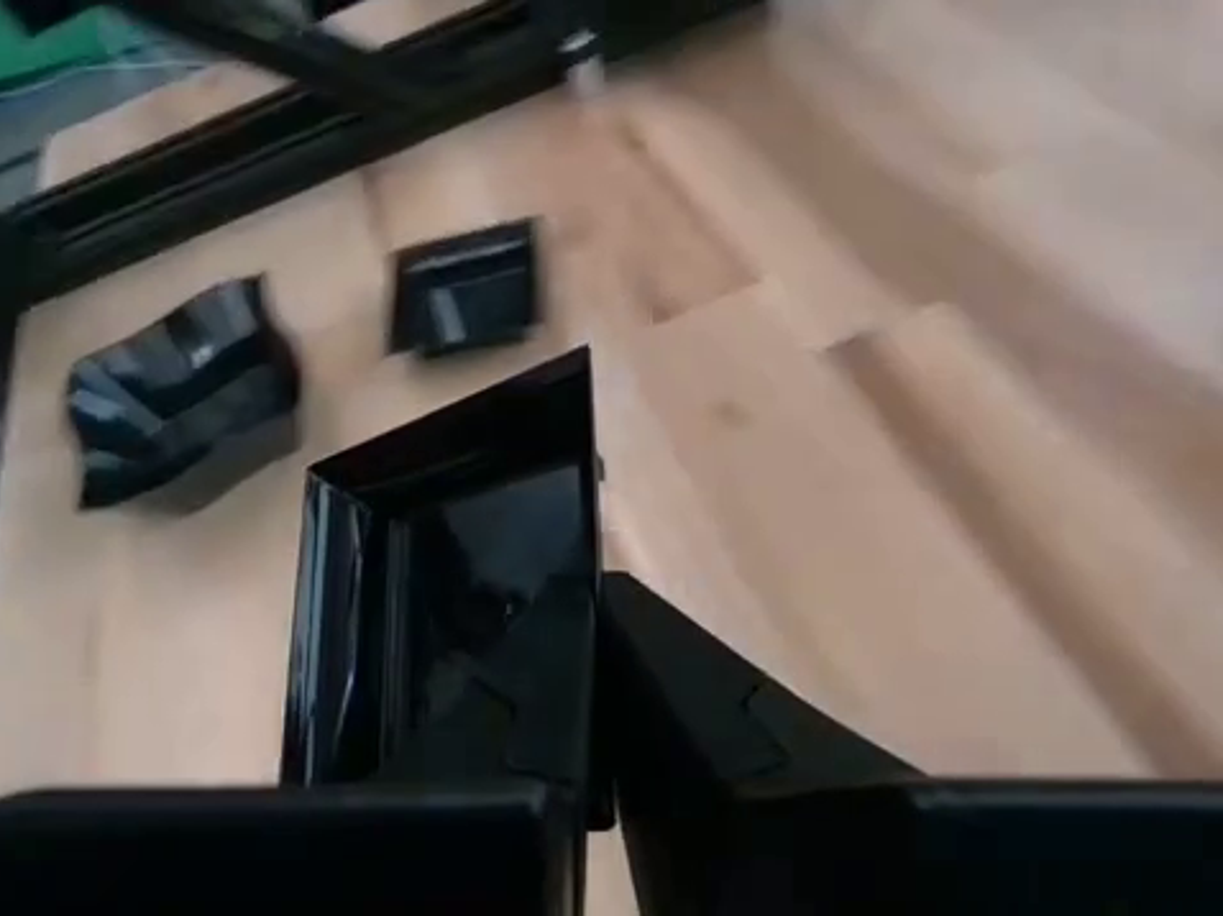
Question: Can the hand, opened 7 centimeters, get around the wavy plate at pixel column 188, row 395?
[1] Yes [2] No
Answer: 2

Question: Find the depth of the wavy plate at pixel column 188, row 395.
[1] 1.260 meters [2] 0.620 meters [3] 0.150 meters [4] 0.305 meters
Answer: 4

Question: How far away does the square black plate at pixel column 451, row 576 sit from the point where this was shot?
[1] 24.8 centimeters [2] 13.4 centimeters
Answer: 2

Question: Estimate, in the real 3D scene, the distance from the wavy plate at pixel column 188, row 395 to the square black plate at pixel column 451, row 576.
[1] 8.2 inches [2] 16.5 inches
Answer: 1

